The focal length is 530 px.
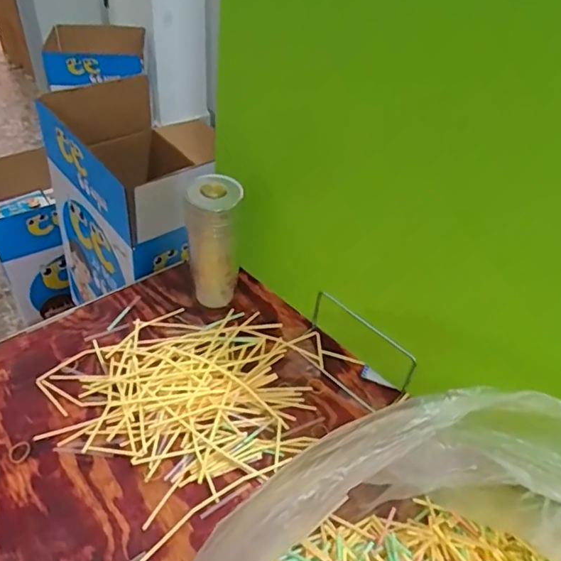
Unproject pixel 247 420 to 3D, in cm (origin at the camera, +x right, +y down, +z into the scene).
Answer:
(-3.8, 16.0, 61.0)

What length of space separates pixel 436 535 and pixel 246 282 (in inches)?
15.51

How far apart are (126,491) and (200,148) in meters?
0.73

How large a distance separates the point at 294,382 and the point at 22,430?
0.31 metres

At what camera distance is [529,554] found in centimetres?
50.4

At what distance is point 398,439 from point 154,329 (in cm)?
37.7

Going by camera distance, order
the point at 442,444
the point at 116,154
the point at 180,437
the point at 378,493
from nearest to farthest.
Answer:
the point at 442,444 < the point at 378,493 < the point at 180,437 < the point at 116,154

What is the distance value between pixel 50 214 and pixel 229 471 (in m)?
0.74

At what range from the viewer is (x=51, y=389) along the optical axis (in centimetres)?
62.0

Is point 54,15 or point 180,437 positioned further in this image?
point 54,15

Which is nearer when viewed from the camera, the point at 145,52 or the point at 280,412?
the point at 280,412

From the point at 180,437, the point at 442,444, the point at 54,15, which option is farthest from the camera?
the point at 54,15

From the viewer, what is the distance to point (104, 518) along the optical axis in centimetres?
53.1

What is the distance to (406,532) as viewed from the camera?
52.2 centimetres

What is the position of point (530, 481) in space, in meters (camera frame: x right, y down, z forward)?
(0.211, 0.170, 0.450)

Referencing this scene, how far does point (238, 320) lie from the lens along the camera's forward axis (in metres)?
0.70

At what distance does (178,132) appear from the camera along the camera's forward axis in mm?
1050

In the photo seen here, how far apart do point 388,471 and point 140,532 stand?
24.8cm

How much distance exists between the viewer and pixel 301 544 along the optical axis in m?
0.51

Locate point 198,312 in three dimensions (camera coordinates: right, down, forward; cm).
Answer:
(-11.2, 4.4, 72.4)

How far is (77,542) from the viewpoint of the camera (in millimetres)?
512

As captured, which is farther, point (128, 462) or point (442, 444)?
point (128, 462)

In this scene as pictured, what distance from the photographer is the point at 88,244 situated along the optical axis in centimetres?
94.1
